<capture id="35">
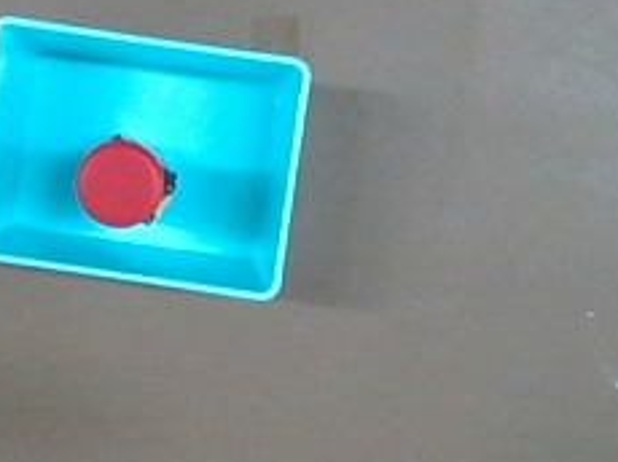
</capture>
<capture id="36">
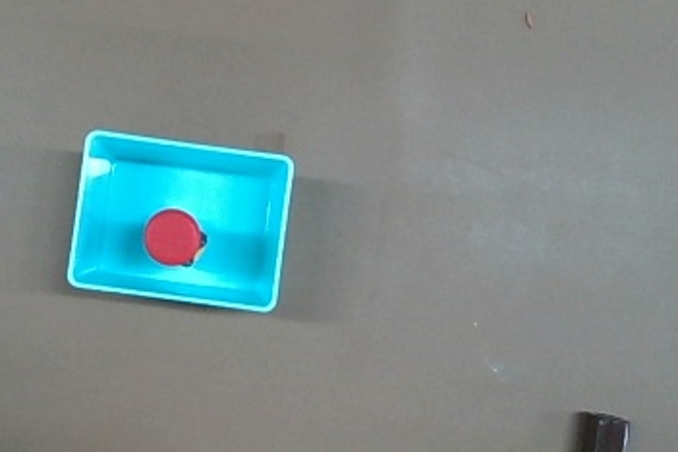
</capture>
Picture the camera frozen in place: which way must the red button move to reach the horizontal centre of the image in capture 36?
right
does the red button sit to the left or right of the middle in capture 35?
left
